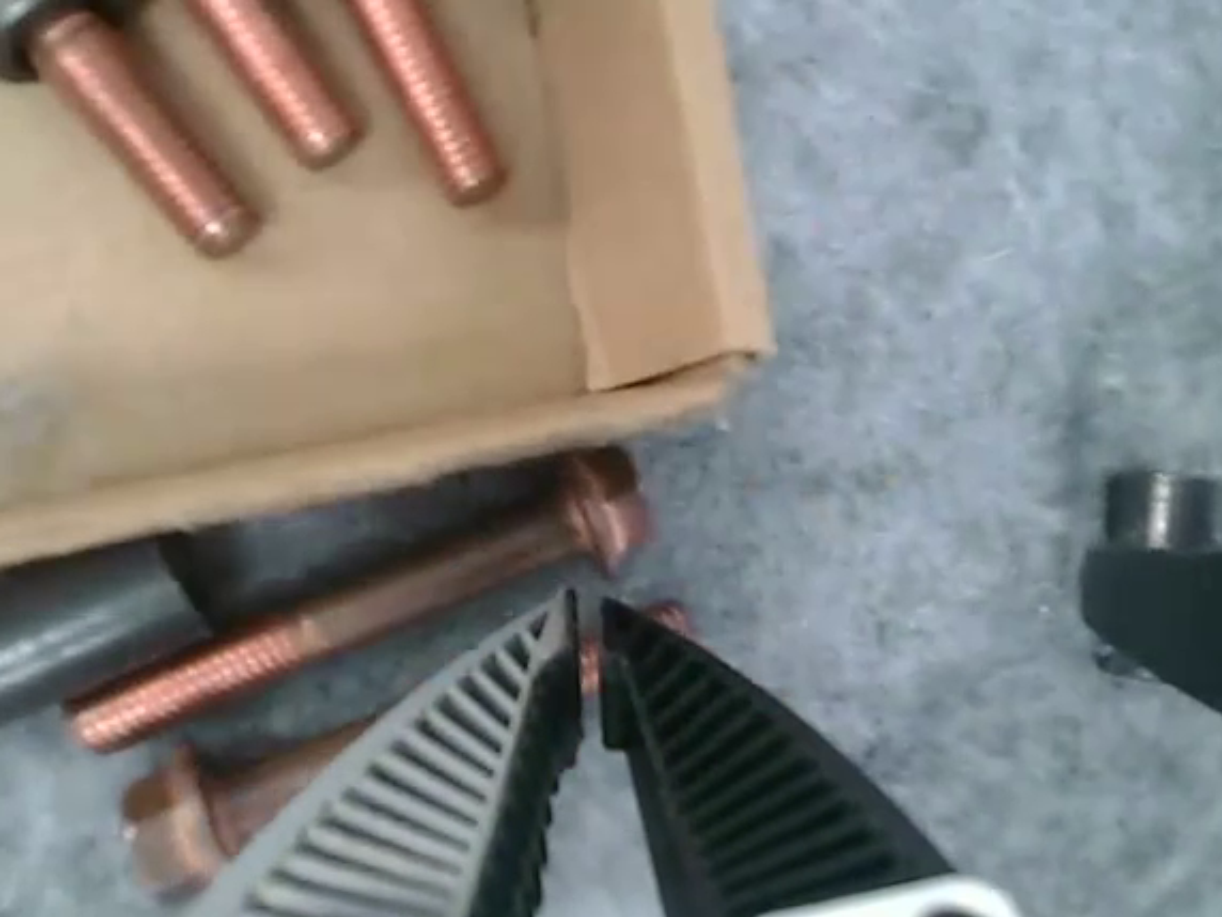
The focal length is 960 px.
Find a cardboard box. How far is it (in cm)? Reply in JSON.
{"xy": [396, 336], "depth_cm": 13.1}
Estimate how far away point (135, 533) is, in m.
0.087
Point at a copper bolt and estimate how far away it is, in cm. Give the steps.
Pixel: (594, 514)
Opposite edges: (113, 750), (638, 490)
Size in the image = sqrt((638 - 113)^2 + (750 - 490)^2) = 586 px
True size: about 7.1 cm
Depth = focal length * true size / size in the image = 960 * 7.1 / 586 = 11.6 cm
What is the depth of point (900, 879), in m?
0.083
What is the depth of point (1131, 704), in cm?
17.2
